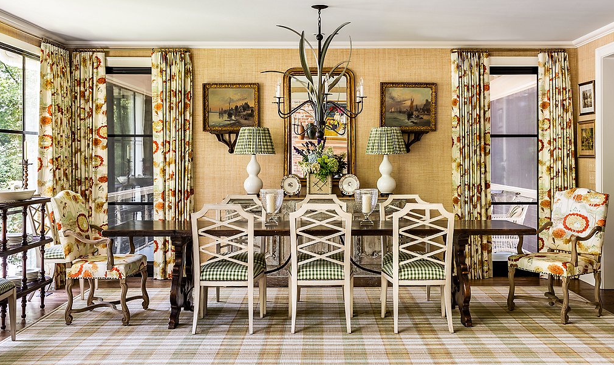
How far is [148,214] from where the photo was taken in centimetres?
606

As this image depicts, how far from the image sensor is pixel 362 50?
19.1 feet

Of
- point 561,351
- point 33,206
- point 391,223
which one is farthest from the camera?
point 33,206

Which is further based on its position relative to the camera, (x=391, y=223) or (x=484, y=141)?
(x=484, y=141)

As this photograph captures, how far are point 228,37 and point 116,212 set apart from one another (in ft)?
8.02

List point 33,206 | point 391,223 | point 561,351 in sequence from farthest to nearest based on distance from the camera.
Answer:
point 33,206
point 391,223
point 561,351

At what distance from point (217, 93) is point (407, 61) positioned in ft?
7.31

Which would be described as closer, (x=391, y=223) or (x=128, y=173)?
(x=391, y=223)

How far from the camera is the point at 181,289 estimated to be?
431cm

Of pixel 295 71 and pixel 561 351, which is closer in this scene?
pixel 561 351

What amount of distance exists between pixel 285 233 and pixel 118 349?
4.79 ft

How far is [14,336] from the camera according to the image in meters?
3.75

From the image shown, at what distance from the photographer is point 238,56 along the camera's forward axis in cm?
585

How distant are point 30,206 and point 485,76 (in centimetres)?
502

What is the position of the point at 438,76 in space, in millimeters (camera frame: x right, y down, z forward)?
(1528, -1238, 5865)

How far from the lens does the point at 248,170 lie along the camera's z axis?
18.4ft

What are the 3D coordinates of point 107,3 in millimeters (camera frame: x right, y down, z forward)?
(-1710, -1533, 4335)

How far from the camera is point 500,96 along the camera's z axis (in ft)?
19.6

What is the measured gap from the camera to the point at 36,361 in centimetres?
340

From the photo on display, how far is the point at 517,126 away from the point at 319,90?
311 cm

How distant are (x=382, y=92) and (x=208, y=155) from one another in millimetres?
2155

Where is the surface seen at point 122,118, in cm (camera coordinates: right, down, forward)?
(-217, -76, 595)

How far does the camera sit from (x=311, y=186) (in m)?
5.59
